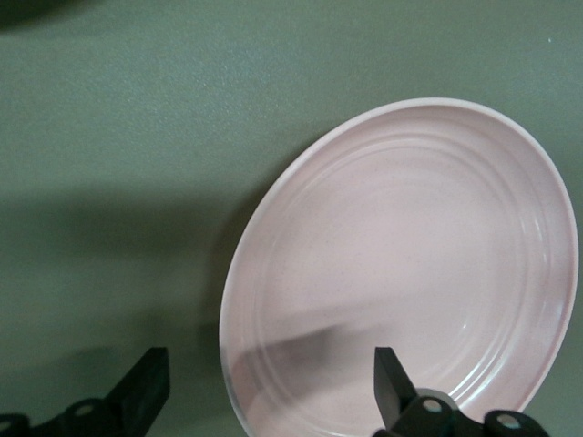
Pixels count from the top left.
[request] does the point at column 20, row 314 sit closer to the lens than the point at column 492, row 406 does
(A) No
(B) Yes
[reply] (B) Yes
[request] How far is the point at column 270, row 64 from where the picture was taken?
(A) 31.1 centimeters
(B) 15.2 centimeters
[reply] (B) 15.2 centimeters
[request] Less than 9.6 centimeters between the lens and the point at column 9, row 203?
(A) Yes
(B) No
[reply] (B) No
